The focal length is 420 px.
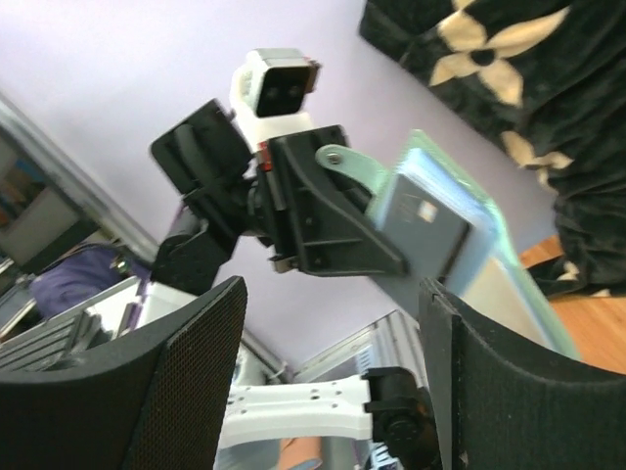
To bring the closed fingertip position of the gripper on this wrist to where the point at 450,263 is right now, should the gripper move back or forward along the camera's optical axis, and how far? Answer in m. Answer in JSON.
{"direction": "forward", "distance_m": 0.075}

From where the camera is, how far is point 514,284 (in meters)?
0.19

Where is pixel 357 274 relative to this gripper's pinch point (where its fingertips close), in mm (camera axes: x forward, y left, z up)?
(130, -23, -8)

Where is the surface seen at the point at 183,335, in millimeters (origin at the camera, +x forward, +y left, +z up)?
(96, 28, -22)

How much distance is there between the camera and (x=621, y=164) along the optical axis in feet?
1.52

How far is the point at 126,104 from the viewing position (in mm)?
655

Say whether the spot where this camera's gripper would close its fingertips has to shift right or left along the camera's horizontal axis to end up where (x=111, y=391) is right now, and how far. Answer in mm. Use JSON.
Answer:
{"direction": "left", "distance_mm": 38}

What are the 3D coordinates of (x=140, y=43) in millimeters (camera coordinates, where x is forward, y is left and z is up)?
(614, 243, 271)

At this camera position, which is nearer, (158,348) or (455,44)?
(158,348)

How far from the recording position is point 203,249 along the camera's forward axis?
380 mm

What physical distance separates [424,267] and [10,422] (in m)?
0.21

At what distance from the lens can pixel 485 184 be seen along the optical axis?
28.00 inches

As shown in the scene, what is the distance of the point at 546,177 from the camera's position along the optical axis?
0.58m

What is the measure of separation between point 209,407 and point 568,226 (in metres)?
0.60

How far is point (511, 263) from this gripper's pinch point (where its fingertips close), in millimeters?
99

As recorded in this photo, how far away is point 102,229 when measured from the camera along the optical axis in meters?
0.70

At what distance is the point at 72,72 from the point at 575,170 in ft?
2.34

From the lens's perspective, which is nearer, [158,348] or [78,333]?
[158,348]

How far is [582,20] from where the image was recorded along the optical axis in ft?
1.34

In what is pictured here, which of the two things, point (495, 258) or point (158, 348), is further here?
point (495, 258)

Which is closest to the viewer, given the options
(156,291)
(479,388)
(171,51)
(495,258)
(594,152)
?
(479,388)

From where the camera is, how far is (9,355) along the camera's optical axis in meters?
0.76

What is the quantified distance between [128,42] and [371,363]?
25.50 inches

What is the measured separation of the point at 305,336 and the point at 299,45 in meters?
0.55

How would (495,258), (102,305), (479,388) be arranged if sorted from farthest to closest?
(102,305) > (495,258) > (479,388)

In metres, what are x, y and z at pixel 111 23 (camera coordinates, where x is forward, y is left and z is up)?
(0.603, 0.278, 0.292)

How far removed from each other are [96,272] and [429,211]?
145.9 centimetres
